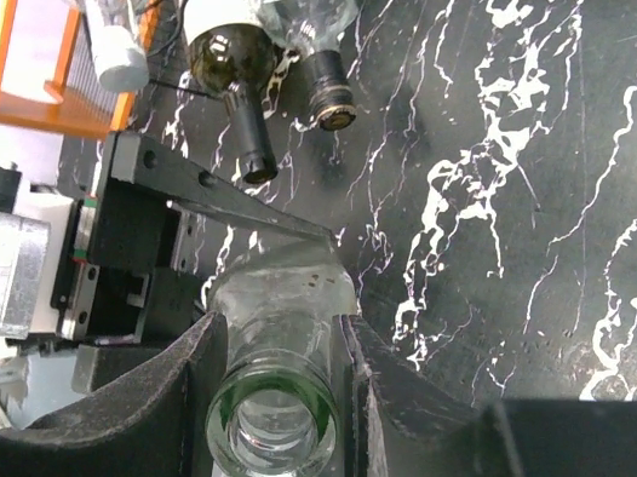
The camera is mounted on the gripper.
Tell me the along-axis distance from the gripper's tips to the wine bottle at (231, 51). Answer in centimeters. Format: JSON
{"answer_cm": 31.6}
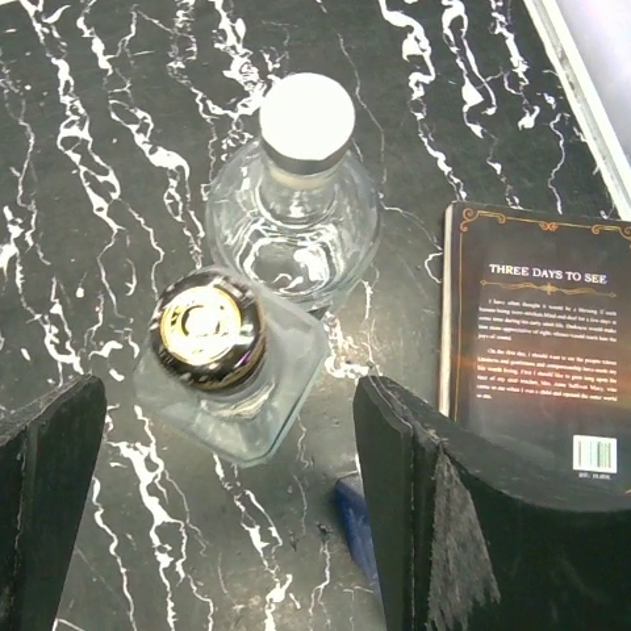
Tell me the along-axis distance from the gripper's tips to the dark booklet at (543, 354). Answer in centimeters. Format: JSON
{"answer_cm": 15.5}
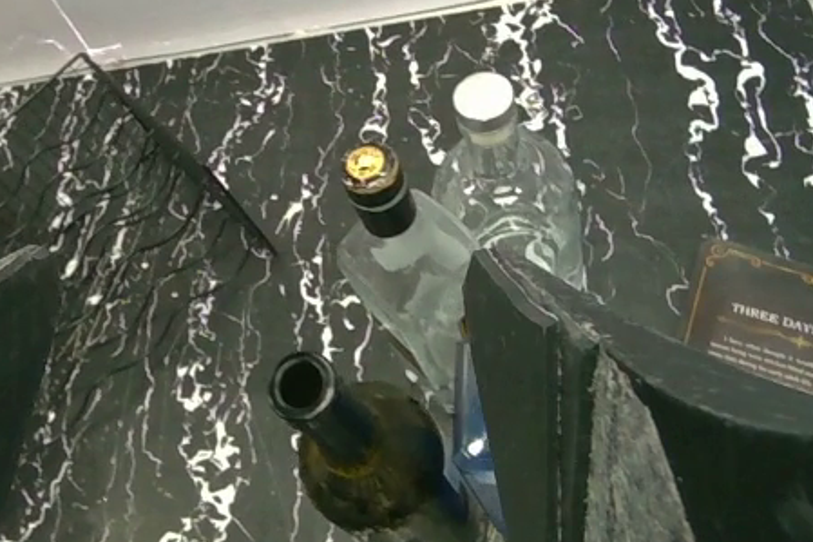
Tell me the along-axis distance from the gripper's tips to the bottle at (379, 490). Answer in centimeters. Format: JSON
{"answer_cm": 3.8}
